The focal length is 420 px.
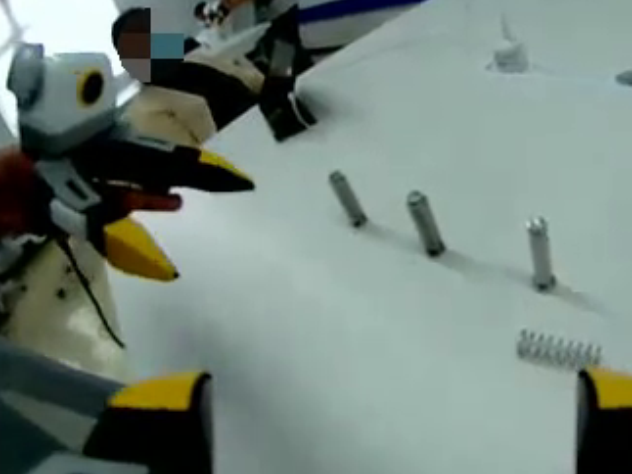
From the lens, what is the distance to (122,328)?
446 mm

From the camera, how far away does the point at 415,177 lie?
0.40 metres

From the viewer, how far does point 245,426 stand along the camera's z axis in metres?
0.28

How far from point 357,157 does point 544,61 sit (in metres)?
0.29

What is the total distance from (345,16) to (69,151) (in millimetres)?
3572

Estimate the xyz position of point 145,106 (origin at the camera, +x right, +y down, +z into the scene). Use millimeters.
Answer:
(-492, -343, 1048)

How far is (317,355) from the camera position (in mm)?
296

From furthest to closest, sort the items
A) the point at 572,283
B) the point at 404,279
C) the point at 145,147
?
1. the point at 404,279
2. the point at 145,147
3. the point at 572,283

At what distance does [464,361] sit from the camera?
0.24 metres

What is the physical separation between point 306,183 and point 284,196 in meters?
0.03

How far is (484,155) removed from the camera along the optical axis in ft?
1.22

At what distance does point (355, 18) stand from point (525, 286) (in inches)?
137.72

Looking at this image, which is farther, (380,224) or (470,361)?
(380,224)

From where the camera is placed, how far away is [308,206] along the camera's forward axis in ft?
1.47

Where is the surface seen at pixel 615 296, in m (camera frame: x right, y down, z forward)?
(0.184, 0.044, 0.206)

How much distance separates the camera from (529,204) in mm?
299

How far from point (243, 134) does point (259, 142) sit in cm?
8.3

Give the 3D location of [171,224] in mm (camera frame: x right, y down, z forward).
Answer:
(-216, -14, 586)

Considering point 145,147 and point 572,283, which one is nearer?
point 572,283

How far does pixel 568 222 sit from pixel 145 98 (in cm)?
111.1

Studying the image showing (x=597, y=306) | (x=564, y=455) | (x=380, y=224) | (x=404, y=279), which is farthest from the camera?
(x=380, y=224)

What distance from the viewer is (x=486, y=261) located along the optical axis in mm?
283

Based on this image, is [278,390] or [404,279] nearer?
[278,390]
